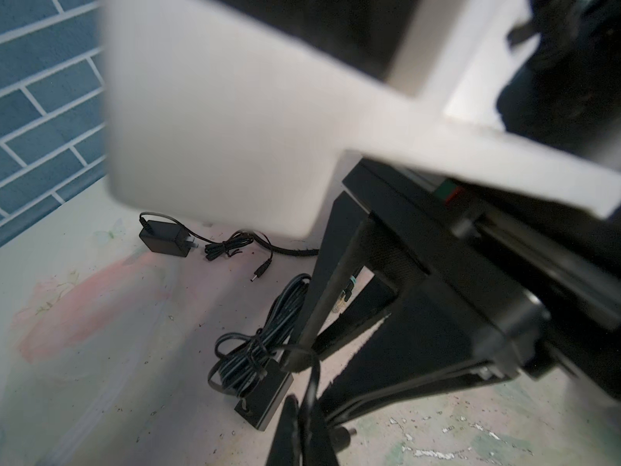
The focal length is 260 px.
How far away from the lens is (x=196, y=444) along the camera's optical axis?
216 mm

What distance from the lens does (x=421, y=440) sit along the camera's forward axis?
0.718ft

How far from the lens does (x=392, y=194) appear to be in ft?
0.285

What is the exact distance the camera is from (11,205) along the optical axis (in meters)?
0.369

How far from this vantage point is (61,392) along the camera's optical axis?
242 millimetres

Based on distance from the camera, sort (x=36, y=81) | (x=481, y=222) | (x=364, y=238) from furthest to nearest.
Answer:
(x=36, y=81) → (x=364, y=238) → (x=481, y=222)

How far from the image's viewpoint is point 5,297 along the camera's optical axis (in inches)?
12.03

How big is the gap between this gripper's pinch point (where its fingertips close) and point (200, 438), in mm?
197

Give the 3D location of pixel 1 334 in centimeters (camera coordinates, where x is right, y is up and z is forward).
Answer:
(-36.0, -10.9, 27.8)

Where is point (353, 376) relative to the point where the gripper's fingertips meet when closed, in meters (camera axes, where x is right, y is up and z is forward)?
(0.019, 0.014, -0.007)

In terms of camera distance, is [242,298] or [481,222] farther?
[242,298]

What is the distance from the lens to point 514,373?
80mm

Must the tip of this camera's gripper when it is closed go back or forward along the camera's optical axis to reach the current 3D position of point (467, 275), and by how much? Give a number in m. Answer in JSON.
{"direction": "back", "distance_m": 0.025}

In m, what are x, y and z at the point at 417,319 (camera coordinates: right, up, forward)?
(0.029, -0.022, 0.070)

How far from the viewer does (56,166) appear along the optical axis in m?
0.397

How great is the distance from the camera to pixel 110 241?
1.155ft

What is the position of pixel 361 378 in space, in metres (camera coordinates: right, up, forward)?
(0.016, -0.043, 0.080)

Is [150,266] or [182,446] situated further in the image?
[150,266]

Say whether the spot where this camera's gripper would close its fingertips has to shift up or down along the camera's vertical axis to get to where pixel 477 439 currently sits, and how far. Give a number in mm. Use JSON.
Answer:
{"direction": "down", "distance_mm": 109}

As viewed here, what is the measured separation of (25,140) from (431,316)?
539 millimetres

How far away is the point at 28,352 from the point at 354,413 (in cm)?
37.5

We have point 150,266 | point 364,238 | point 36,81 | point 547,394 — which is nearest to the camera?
point 364,238

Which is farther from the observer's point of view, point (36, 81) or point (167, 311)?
point (36, 81)

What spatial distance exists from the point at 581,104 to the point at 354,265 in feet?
0.230

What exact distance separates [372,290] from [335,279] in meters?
0.041

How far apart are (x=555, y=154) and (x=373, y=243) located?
5.2 centimetres

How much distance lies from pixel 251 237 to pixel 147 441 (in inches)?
8.65
